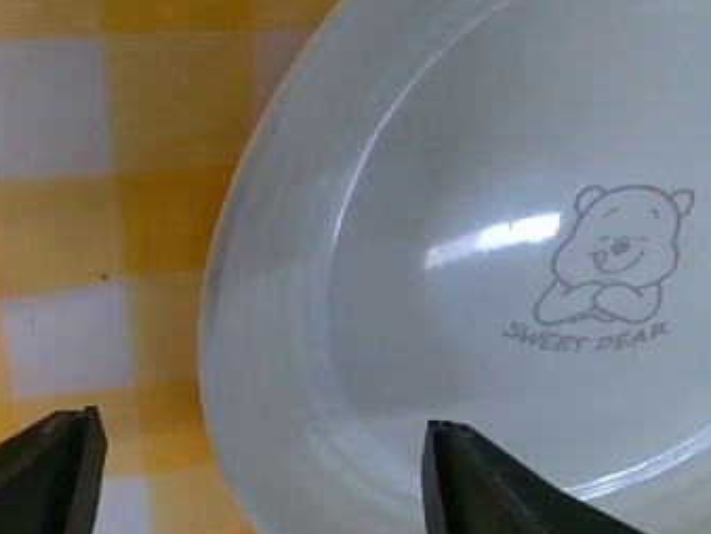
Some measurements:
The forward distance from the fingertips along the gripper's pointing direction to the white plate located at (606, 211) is 2.2 inches.
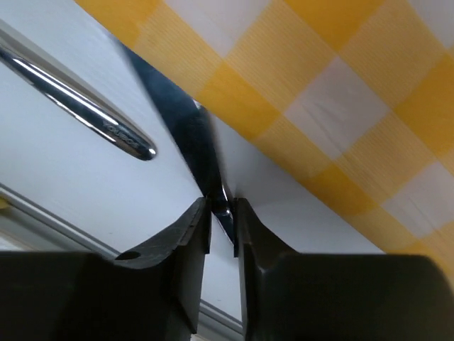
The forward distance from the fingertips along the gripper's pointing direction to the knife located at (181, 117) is 0.6 inches.
